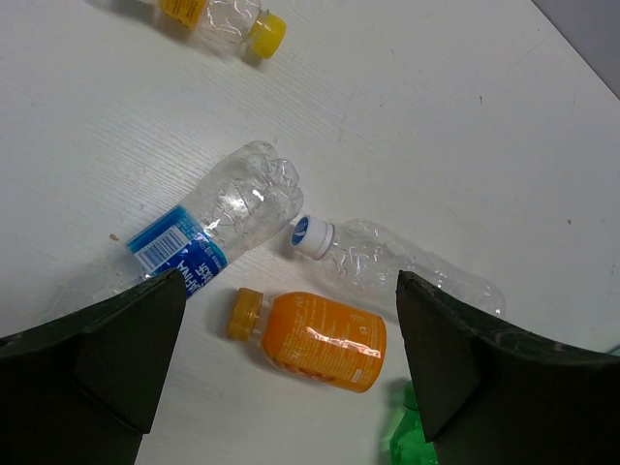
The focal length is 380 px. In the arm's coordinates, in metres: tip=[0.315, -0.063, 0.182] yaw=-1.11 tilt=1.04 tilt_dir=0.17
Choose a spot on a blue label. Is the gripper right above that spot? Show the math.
Blue label: at (175, 242)
Going straight down, the gripper lands at: (217, 275)
Error right in the picture ≈ -0.029 m
Error up in the picture ≈ 0.020 m
Picture right, in the arm's axes = (cos(yaw), sin(yaw)) = (cos(-1.11), sin(-1.11)) = (0.445, -0.896)
Picture up, in the arm's axes = (-sin(yaw), cos(yaw)) = (0.896, 0.445)
Move = error right × picture right + error up × picture up = -0.029 × (0.445, -0.896) + 0.020 × (0.896, 0.445) = (0.005, 0.035) m
New position = tip + move = (0.315, -0.063) + (0.005, 0.035) = (0.320, -0.028) m
Distance to move = √(0.005² + 0.035²) = 0.035 m
Lined up (within 0.02 m)? 0.035 ≥ 0.02, so no
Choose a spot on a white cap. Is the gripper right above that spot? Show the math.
White cap: at (313, 234)
Going straight down, the gripper lands at: (217, 275)
Error right in the picture ≈ 0.072 m
Error up in the picture ≈ 0.031 m
Picture right, in the arm's axes = (cos(yaw), sin(yaw)) = (cos(-1.11), sin(-1.11)) = (0.445, -0.896)
Picture up, in the arm's axes = (-sin(yaw), cos(yaw)) = (0.896, 0.445)
Move = error right × picture right + error up × picture up = 0.072 × (0.445, -0.896) + 0.031 × (0.896, 0.445) = (0.060, -0.051) m
New position = tip + move = (0.315, -0.063) + (0.060, -0.051) = (0.375, -0.114) m
Distance to move = √(0.060² + (-0.051)²) = 0.079 m
Lined up (within 0.02 m)? 0.079 ≥ 0.02, so no
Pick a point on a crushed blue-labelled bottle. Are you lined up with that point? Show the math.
Crushed blue-labelled bottle: at (244, 202)
Going straight down, the gripper lands at: (217, 275)
Error right in the picture ≈ 0.012 m
Error up in the picture ≈ 0.047 m
Picture right, in the arm's axes = (cos(yaw), sin(yaw)) = (cos(-1.11), sin(-1.11)) = (0.445, -0.896)
Picture up, in the arm's axes = (-sin(yaw), cos(yaw)) = (0.896, 0.445)
Move = error right × picture right + error up × picture up = 0.012 × (0.445, -0.896) + 0.047 × (0.896, 0.445) = (0.047, 0.010) m
New position = tip + move = (0.315, -0.063) + (0.047, 0.010) = (0.362, -0.053) m
Distance to move = √(0.047² + 0.010²) = 0.048 m
Lined up (within 0.02 m)? 0.048 ≥ 0.02, so no
